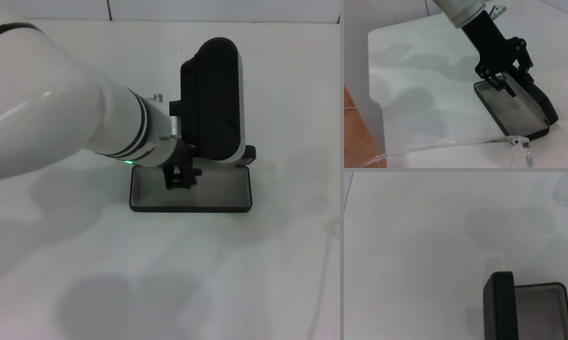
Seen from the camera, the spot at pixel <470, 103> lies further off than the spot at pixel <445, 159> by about 3.8 in.
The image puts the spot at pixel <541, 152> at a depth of 15.2 in.
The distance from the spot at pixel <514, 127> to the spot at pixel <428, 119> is 6.3 in.
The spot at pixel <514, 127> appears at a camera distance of 16.6 in.
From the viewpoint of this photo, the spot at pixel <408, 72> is 23.4 in away.
